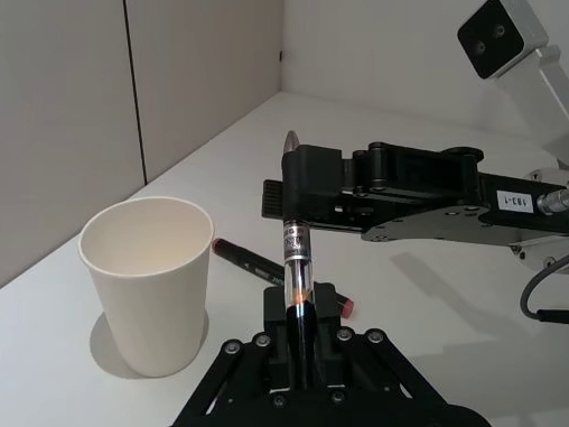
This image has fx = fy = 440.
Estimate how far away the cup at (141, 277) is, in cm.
33.0
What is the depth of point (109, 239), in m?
0.321
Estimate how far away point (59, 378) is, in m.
0.325
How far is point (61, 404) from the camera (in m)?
0.308
